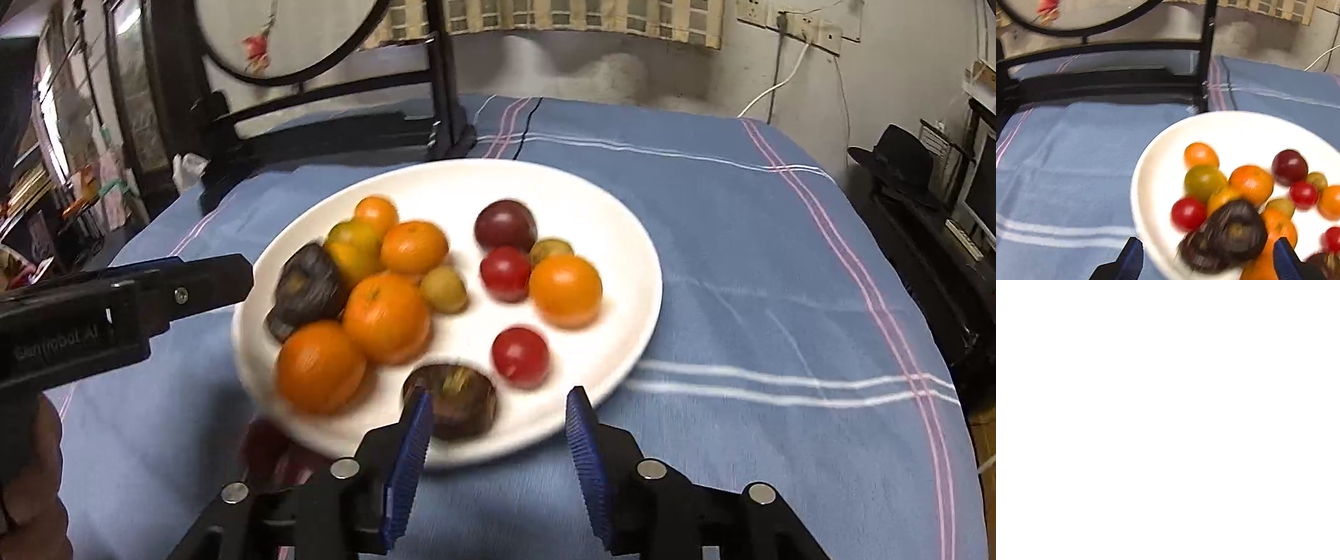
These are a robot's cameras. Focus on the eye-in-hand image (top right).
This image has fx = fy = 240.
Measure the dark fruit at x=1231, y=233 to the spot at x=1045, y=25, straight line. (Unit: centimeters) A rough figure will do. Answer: approximately 34 cm
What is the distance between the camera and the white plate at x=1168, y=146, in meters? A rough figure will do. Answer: approximately 0.26 m
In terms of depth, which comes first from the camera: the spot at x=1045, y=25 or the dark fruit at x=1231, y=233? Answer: the dark fruit at x=1231, y=233
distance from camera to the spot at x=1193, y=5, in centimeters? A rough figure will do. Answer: approximately 87 cm
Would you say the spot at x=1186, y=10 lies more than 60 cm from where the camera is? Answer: yes
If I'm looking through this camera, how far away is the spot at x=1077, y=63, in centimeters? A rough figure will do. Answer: approximately 51 cm
